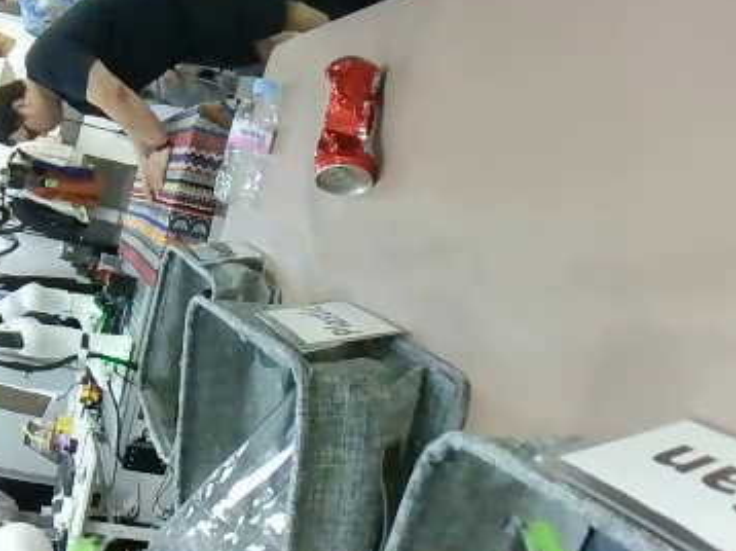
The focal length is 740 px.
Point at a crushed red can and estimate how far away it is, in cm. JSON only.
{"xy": [346, 155], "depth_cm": 62.1}
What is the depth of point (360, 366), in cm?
46.3
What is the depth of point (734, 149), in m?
0.291
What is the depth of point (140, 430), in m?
2.498
